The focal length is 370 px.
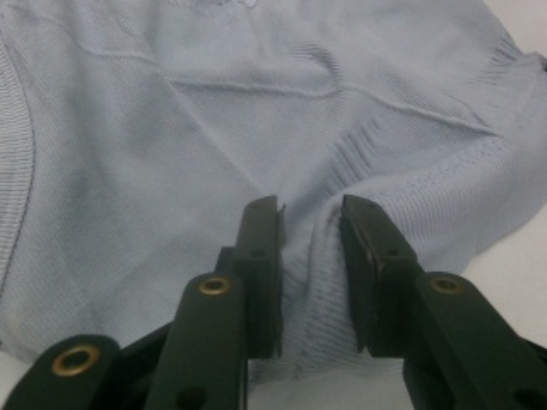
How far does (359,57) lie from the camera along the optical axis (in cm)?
20.2

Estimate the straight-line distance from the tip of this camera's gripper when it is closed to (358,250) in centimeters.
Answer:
3.1

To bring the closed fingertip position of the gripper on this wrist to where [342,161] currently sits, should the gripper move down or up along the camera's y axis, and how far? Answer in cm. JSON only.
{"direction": "up", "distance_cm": 2.6}

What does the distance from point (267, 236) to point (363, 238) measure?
0.070ft

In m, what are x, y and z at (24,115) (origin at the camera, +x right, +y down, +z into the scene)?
(-0.070, -0.025, 0.103)

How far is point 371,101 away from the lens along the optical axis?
18.3 cm

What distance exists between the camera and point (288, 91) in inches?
7.34

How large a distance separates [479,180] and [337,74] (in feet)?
0.295

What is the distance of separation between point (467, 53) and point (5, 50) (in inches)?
8.86

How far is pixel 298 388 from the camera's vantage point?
11.5 centimetres

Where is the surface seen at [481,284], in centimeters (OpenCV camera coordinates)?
(8.8, 3.4, 15.7)

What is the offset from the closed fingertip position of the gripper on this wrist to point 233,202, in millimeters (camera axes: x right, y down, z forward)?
(-25, -9, 32)

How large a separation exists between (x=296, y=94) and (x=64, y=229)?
0.126m

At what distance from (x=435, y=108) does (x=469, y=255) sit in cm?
7.2

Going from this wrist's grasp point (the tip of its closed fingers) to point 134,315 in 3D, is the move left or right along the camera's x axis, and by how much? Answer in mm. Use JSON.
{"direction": "left", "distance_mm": 51}

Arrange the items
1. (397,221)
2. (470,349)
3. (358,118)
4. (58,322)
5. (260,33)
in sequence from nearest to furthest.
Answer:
(470,349) < (58,322) < (397,221) < (358,118) < (260,33)

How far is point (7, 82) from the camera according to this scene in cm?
10.8

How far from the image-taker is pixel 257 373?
3.89 inches

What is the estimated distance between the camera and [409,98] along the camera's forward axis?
186mm

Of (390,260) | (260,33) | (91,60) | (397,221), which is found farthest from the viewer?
(260,33)

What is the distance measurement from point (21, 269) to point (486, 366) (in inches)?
3.89

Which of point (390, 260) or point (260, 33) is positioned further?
point (260, 33)

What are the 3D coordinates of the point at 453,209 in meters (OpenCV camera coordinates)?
(0.063, 0.001, 0.129)

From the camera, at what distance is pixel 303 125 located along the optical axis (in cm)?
17.5

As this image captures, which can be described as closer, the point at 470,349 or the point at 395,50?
the point at 470,349

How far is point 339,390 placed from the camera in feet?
0.399
